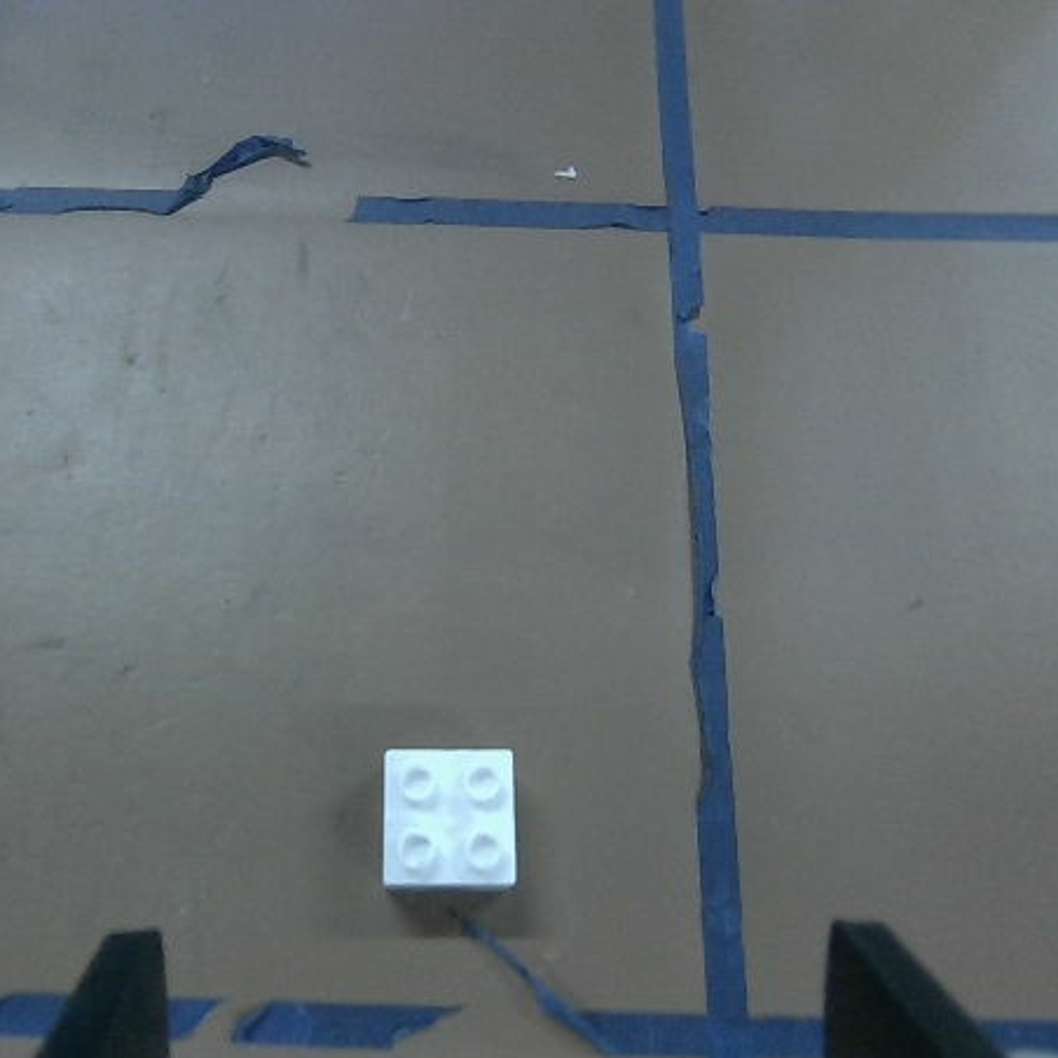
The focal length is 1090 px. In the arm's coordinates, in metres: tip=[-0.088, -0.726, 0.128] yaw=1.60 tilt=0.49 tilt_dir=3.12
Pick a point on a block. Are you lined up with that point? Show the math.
Block: pixel (448, 797)
Where the gripper would land: (452, 969)
Offset right in the image ≈ -0.001 m
Offset up in the image ≈ 0.038 m
Image right, in the arm's axes = (cos(yaw), sin(yaw)) = (cos(1.60), sin(1.60)) = (-0.029, 1.000)
Image up, in the arm's axes = (-sin(yaw), cos(yaw)) = (-1.000, -0.029)
Move = offset right × image right + offset up × image up = -0.001 × (-0.029, 1.000) + 0.038 × (-1.000, -0.029) = (-0.038, -0.002) m
Target = tip + move = (-0.088, -0.726) + (-0.038, -0.002) = (-0.126, -0.728) m
Distance to move = √((-0.038)² + (-0.002)²) = 0.038 m
Lined up (within 0.02 m)? 0.038 ≥ 0.02, so no
